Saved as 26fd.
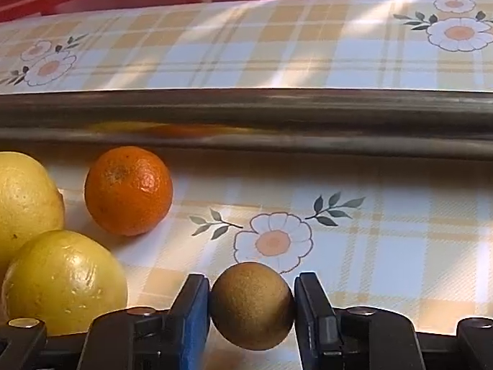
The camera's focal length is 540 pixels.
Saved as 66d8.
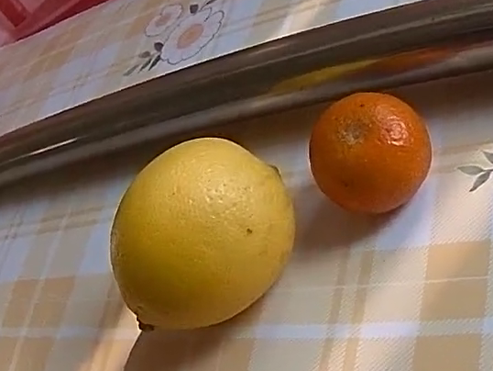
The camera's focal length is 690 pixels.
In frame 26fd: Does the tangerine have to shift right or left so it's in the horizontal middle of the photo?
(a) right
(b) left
a

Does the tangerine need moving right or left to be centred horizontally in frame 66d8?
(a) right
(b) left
b

